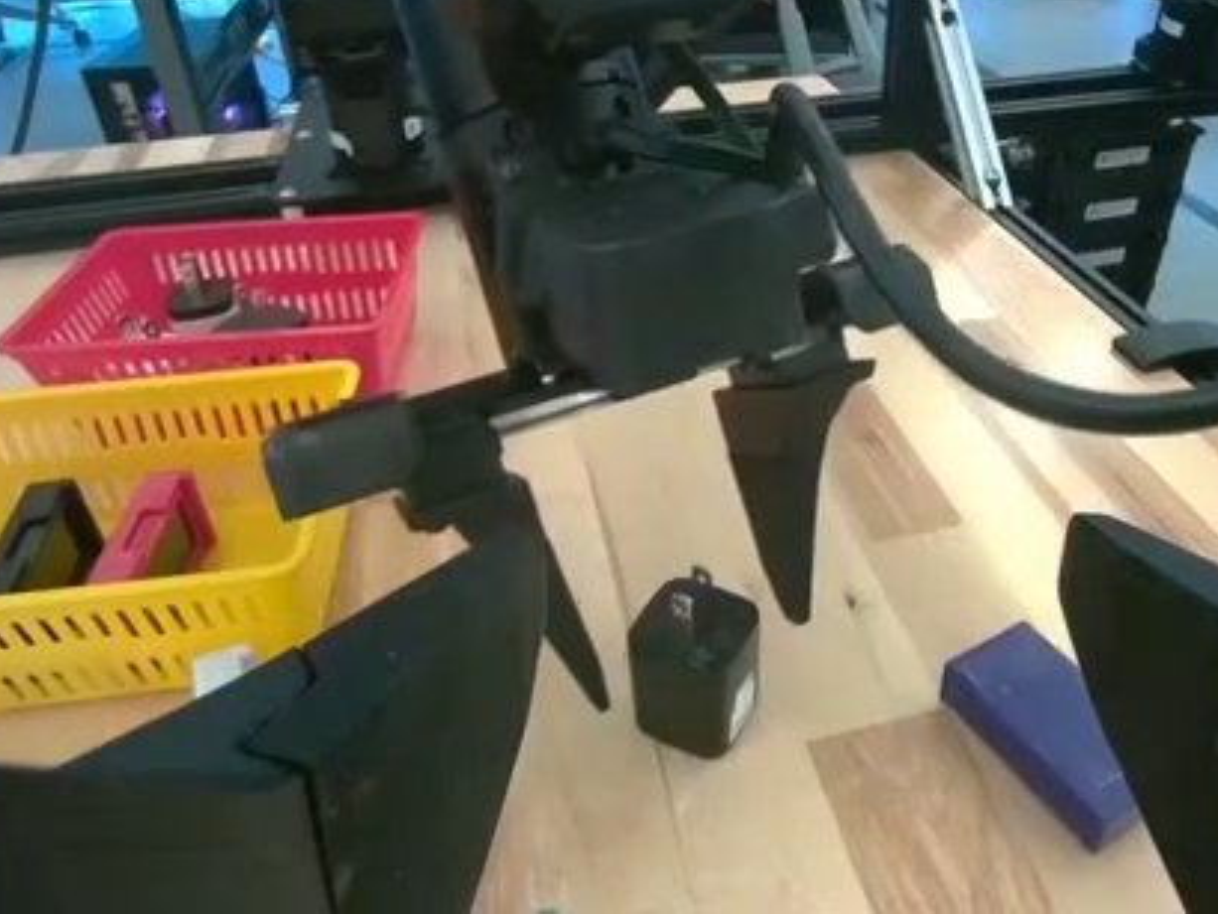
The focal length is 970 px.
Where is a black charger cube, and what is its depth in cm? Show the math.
Position in the image: (698, 626)
Edge pixels: (693, 573), (693, 751)
Size in pixels = 751 − 573 = 178 px
Real size ≈ 5.1 cm
Depth = focal length × real size / size in pixels = 970 × 5.1 / 178 = 27.8 cm
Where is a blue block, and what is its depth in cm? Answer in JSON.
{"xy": [1014, 692], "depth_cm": 28.1}
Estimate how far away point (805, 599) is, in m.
0.28
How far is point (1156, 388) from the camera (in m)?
0.44
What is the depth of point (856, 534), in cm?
36.3
